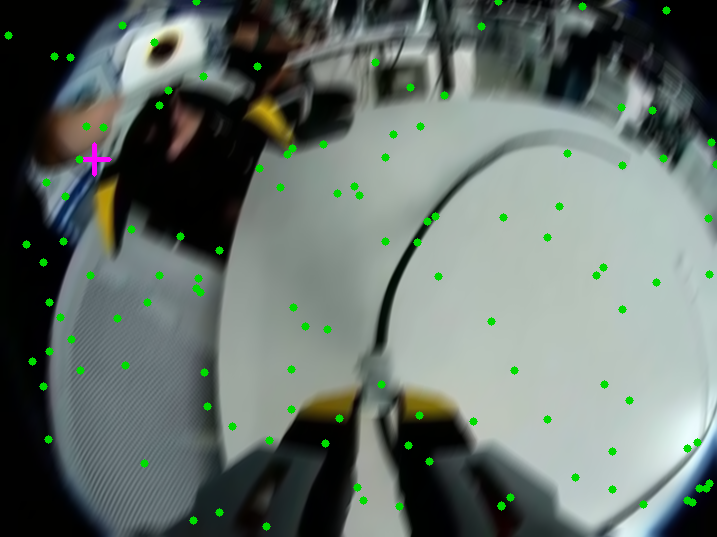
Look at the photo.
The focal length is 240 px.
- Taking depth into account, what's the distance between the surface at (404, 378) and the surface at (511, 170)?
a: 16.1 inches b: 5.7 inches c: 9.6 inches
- c
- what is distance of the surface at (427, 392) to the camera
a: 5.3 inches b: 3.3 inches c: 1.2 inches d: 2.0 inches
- a
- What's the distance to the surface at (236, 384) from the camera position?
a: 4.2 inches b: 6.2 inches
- b
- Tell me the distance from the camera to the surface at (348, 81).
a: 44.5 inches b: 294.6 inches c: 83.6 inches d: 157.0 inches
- a
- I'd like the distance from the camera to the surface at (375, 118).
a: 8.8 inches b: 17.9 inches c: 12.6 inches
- c
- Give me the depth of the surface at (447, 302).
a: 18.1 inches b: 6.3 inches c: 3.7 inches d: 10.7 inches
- b
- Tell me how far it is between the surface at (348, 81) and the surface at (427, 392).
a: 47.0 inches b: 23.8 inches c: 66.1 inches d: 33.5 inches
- c
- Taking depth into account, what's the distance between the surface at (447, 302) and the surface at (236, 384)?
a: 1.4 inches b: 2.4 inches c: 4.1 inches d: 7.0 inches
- d
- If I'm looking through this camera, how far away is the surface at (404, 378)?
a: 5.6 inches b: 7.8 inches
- a
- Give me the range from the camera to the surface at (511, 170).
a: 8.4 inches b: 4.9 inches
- a
